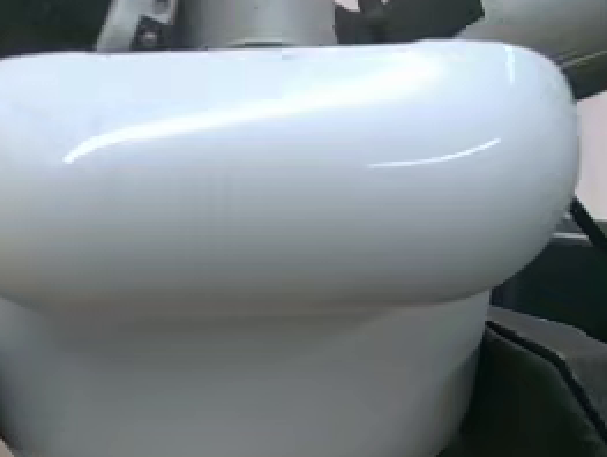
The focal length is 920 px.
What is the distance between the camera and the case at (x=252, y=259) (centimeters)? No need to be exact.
7 centimeters, roughly.
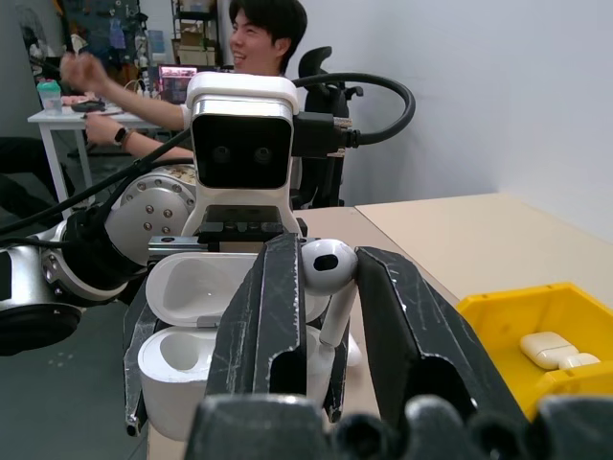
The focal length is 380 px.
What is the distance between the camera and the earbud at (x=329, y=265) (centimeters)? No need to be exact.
10 centimeters, roughly.
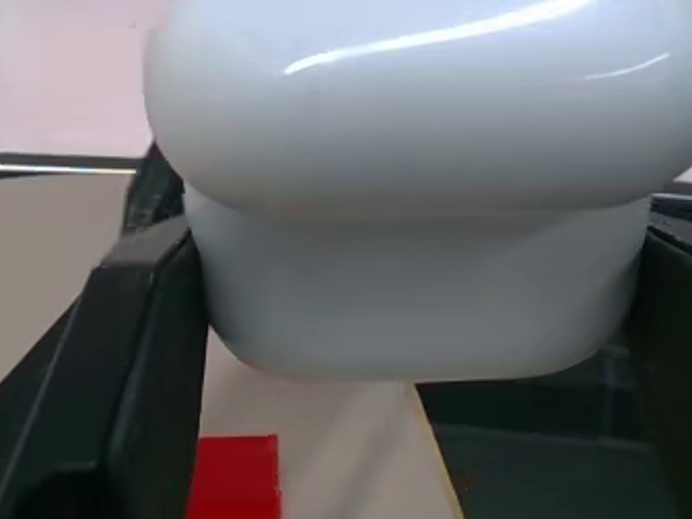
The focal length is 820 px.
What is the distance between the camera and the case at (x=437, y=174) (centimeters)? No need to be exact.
7 centimeters, roughly.
